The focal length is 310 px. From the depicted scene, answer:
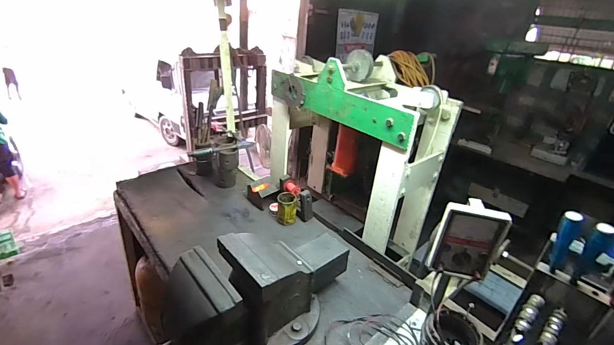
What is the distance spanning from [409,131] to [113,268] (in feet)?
6.764

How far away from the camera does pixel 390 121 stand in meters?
1.049

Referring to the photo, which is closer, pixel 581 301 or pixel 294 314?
pixel 581 301

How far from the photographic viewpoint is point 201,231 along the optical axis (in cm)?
119.8

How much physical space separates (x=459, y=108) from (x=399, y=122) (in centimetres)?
32.1

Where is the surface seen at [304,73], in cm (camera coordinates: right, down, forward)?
(-1.4, -46.6, 146.3)

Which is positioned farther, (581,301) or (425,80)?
(425,80)

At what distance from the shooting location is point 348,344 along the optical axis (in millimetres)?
835

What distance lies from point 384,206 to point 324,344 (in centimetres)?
54.4

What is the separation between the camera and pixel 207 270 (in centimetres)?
68.0

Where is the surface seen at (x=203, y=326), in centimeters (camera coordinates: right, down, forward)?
(-20.5, 30.5, 62.1)

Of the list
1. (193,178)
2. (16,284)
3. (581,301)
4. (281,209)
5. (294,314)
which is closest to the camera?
(581,301)

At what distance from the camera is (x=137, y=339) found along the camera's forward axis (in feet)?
5.384

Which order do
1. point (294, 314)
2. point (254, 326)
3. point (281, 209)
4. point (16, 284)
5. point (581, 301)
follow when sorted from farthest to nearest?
point (16, 284) → point (281, 209) → point (294, 314) → point (254, 326) → point (581, 301)

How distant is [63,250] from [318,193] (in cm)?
179.3

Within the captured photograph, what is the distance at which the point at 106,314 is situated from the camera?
5.822ft

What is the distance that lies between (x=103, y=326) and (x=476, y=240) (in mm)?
1933

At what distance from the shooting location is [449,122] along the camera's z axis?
3.989ft

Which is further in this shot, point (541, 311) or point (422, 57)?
point (422, 57)

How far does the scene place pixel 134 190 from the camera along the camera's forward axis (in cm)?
144.3

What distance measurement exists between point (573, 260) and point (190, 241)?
1.084m

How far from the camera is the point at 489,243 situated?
68.4 cm

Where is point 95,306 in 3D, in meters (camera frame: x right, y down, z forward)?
(-1.223, 0.775, 1.810)
